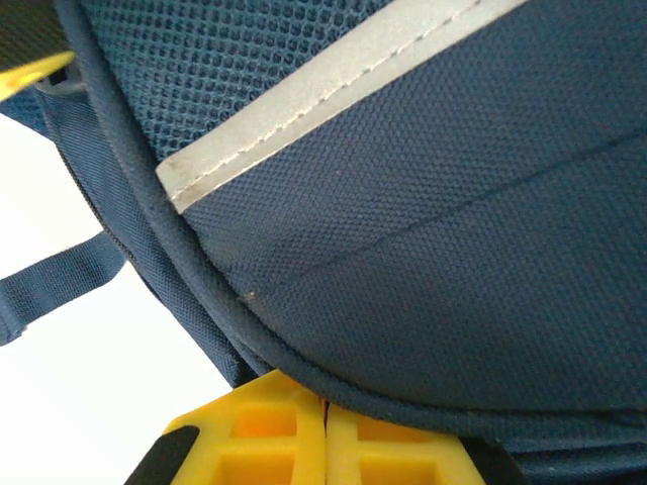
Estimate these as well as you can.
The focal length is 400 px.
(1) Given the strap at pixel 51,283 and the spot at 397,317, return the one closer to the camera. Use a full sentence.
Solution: For the strap at pixel 51,283 versus the spot at 397,317, closer to the camera is the spot at 397,317.
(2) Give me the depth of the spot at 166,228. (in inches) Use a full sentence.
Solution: The spot at 166,228 appears at a camera distance of 2.7 inches.
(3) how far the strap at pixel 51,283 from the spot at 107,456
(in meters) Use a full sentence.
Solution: The actual distance between the strap at pixel 51,283 and the spot at 107,456 is close to 0.096 meters.
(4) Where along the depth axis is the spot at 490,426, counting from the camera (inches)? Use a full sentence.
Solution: In camera coordinates, the spot at 490,426 has a depth of 2.4 inches.
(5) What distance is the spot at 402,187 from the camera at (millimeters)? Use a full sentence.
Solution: Seen from the camera, the spot at 402,187 lies at a depth of 58 millimeters.
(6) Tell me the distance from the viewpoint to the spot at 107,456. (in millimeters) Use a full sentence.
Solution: Along the camera's viewing axis, the spot at 107,456 is 209 millimeters out.
